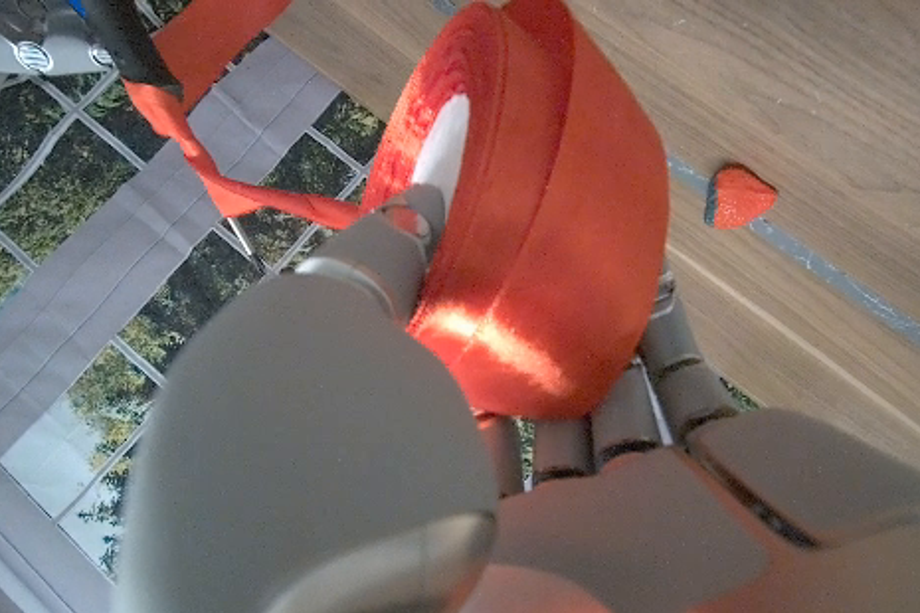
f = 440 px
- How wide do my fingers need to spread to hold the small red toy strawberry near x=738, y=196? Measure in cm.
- 4.4cm wide.
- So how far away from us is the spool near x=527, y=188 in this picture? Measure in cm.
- Roughly 9.5cm from the viewpoint.
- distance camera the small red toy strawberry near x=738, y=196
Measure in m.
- 0.343m or so.
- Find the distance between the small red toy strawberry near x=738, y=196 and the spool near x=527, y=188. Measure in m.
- About 0.323m apart.
